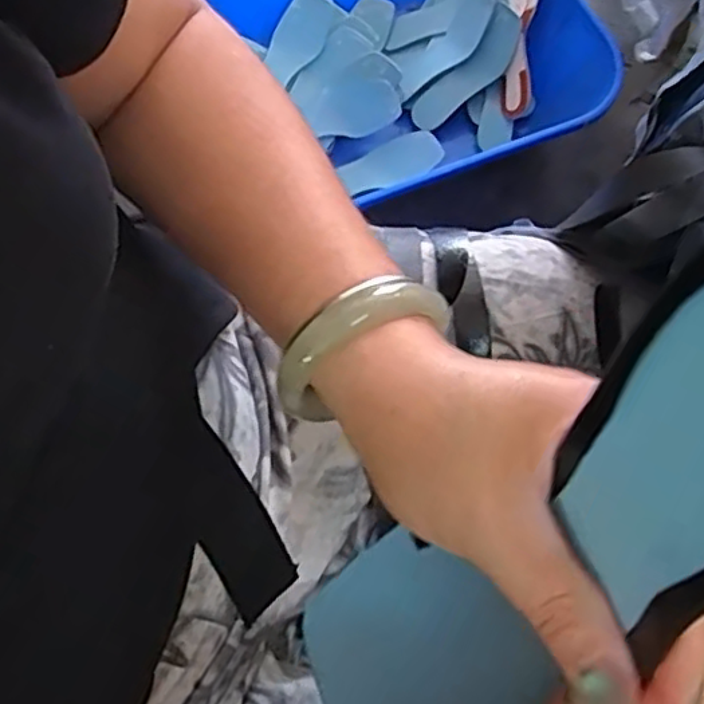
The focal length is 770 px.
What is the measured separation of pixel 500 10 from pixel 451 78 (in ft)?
0.426

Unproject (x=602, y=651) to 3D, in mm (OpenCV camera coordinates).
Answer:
(68, 79, 211)

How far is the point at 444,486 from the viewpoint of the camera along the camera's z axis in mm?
232

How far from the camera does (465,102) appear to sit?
1179mm

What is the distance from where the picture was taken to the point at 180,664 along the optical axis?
349 mm

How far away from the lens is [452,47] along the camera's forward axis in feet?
3.869

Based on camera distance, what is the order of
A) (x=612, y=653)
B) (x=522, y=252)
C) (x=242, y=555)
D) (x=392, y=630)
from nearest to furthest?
1. (x=612, y=653)
2. (x=392, y=630)
3. (x=242, y=555)
4. (x=522, y=252)

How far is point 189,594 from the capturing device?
35.5cm

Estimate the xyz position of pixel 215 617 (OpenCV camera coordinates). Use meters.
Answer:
(-0.057, 0.113, 0.361)

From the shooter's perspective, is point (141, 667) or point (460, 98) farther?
point (460, 98)

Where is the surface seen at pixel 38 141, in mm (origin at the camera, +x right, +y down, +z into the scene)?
(-86, -59, 221)

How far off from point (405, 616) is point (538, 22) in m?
1.101

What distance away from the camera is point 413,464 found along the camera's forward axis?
24.0 cm

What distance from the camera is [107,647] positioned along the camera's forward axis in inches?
13.25

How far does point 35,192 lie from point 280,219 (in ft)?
0.309

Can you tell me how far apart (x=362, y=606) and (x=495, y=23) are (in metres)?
1.051

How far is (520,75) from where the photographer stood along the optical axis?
3.695 feet

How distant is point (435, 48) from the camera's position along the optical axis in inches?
46.69

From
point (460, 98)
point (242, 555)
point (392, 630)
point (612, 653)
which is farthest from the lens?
point (460, 98)

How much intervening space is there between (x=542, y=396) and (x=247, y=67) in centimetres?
21.2

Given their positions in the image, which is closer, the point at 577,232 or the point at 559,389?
the point at 559,389

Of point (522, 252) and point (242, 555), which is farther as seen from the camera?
point (522, 252)

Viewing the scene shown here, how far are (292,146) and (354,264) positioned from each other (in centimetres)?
7.3
